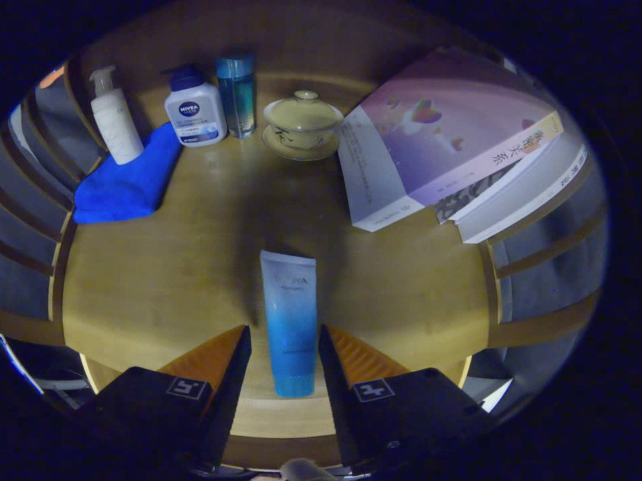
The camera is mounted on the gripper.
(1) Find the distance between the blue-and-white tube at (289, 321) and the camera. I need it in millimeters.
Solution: 123 mm
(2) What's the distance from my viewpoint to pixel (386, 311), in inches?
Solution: 6.8 in
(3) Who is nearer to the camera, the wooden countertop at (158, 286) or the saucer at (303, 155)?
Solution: the wooden countertop
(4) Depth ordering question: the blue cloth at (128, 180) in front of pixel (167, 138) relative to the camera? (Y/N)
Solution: Y
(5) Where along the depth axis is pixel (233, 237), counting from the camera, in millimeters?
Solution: 175 mm
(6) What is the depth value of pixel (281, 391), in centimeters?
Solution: 11.3 cm
